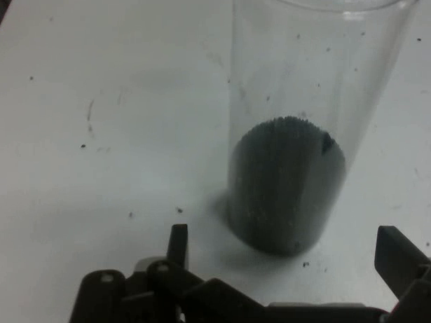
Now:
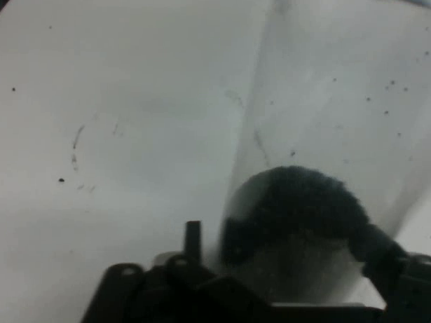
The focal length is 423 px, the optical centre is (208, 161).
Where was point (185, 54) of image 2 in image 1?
[171, 25]
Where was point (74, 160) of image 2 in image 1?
[90, 129]
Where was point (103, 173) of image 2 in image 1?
[115, 136]
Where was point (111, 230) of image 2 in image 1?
[128, 179]
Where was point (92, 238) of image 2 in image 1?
[115, 187]
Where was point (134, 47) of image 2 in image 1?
[126, 26]
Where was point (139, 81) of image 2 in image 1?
[134, 55]
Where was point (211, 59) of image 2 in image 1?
[194, 26]
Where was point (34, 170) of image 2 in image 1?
[60, 141]
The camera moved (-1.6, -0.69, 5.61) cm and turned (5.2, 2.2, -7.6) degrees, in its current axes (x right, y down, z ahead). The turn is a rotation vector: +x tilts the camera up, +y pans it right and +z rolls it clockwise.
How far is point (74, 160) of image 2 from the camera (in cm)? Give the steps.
In image 1: (90, 129)
Lens distortion: small
Without the rotation = (90, 129) rotated by (-5.2, -2.2, 7.6) degrees = (76, 151)
Disparity in y = 151 - 160 = -9 px, too small to triangulate
Estimated depth: about 26.3 cm
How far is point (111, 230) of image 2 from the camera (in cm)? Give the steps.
In image 1: (128, 179)
Lens distortion: small
Without the rotation = (128, 179) rotated by (-5.2, -2.2, 7.6) degrees = (106, 206)
Disparity in y = 206 - 230 = -24 px
Pixels from centre = 206 - 161 = 45 px
Depth = (focal length * move down - pixels from centre * move ahead) / disparity = (423 * (-0.69) - 45 * 5.61) / (-24) = (-291.87 - 252.45) / (-24) = -544.32 / (-24) = 22.7 cm
